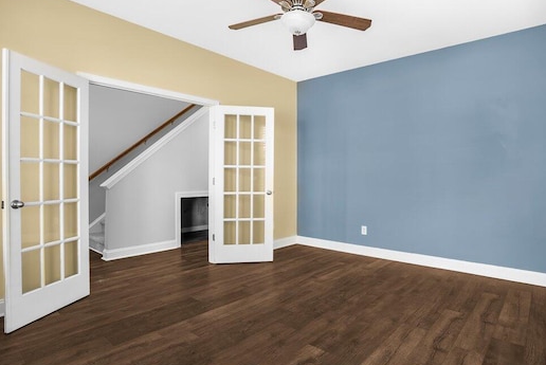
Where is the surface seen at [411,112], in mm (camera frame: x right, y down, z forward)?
(1729, -873, 3995)

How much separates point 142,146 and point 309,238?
10.4 feet

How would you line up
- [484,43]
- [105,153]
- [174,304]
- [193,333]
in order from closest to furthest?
[193,333] < [174,304] < [484,43] < [105,153]

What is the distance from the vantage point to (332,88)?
4.79 metres

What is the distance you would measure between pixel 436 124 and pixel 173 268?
3.57 metres

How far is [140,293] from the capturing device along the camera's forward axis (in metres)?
3.06

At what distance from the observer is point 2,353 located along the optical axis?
2.03m

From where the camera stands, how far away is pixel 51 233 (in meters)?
2.74

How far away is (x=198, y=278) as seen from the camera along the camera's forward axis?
137 inches

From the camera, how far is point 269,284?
3.28 m

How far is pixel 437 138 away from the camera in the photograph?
3.79 m

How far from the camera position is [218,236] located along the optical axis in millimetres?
4072

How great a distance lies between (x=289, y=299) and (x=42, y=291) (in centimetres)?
196

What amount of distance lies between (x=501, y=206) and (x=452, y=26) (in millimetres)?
1936

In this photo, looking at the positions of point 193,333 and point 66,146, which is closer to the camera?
point 193,333

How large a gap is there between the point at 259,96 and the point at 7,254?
3.39m

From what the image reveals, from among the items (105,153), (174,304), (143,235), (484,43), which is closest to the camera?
(174,304)

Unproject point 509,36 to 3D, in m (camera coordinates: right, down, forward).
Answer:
(2.48, -1.53, 3.33)

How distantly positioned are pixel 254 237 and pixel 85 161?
7.32 feet

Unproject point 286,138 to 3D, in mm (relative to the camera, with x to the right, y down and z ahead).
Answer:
(212, -699, 5075)

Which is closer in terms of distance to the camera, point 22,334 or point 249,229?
point 22,334

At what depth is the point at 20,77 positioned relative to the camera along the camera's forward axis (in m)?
2.38

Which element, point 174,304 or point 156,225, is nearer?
point 174,304
